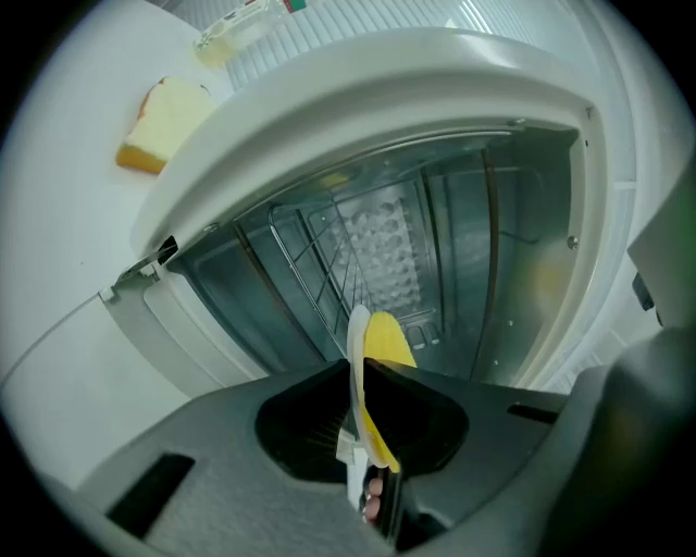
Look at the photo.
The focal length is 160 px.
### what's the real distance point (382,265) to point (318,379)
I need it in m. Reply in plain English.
Approximately 0.27 m.

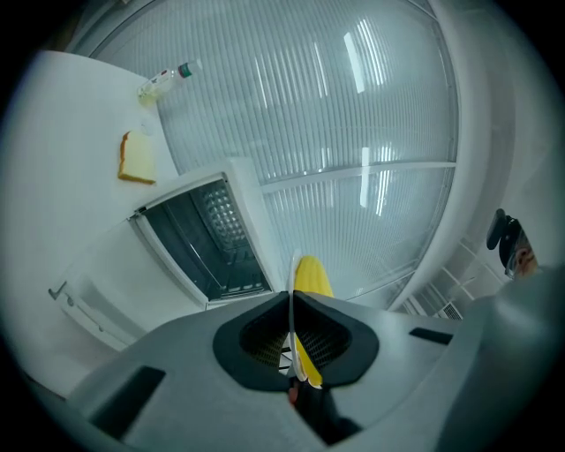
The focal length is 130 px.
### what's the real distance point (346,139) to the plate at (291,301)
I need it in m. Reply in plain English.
Approximately 0.55 m.

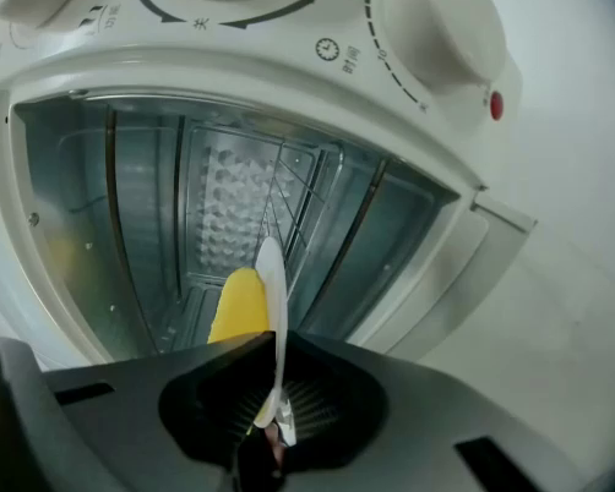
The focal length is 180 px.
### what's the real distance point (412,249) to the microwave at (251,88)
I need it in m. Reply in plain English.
Approximately 0.12 m.

